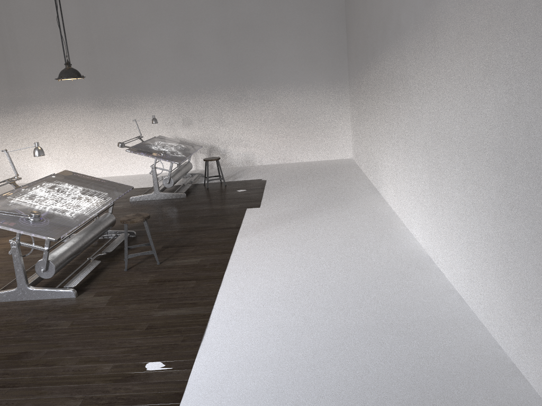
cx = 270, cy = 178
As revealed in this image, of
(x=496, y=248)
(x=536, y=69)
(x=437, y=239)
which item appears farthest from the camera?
(x=437, y=239)

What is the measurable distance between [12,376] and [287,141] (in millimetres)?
7796

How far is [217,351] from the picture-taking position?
3.28 metres

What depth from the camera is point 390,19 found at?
5.56 metres

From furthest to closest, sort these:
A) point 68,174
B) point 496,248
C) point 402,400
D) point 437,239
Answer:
point 68,174 > point 437,239 > point 496,248 > point 402,400

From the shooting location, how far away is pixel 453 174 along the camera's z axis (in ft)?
12.3

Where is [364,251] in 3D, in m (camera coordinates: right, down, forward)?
(0.97, 0.76, 4.88)

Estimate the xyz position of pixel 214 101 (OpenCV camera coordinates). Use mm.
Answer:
(-1233, -1692, 10249)

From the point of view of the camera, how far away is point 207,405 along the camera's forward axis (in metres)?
2.73

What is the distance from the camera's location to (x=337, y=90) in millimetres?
10088

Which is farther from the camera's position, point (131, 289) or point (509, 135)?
point (131, 289)

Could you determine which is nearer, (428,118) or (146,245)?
(428,118)

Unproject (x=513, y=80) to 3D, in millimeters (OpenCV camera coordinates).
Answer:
(1350, -547, 2614)

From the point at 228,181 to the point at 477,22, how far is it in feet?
21.3

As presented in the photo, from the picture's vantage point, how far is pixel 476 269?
133 inches

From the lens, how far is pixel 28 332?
12.4 ft

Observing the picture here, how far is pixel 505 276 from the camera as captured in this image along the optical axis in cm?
290

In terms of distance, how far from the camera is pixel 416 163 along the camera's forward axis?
4847mm

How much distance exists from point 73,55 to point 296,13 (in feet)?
16.1

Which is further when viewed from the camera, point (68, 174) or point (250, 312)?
point (68, 174)

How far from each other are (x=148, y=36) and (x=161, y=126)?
75.5 inches

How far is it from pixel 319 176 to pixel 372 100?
2.01 metres

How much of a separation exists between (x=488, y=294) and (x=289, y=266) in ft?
6.42
